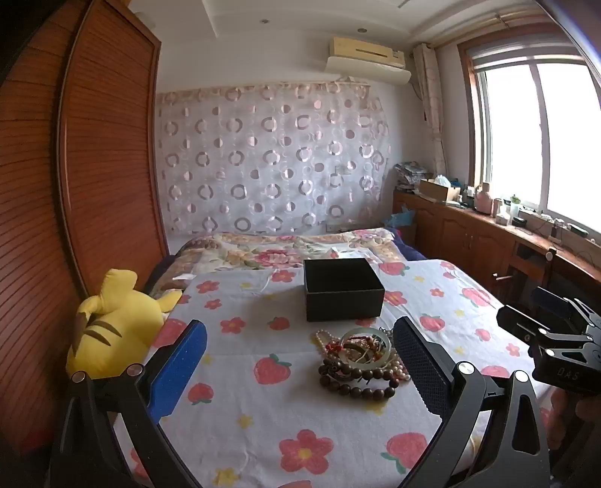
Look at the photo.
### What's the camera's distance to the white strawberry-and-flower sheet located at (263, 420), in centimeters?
about 20.6 centimeters

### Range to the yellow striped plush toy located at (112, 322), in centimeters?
about 45.3 centimeters

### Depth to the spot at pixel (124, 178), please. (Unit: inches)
about 30.9 inches

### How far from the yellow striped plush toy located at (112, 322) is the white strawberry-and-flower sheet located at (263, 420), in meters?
about 0.528 meters

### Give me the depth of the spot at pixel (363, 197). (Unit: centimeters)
about 224.2 centimeters

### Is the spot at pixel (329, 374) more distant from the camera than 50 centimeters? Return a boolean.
false

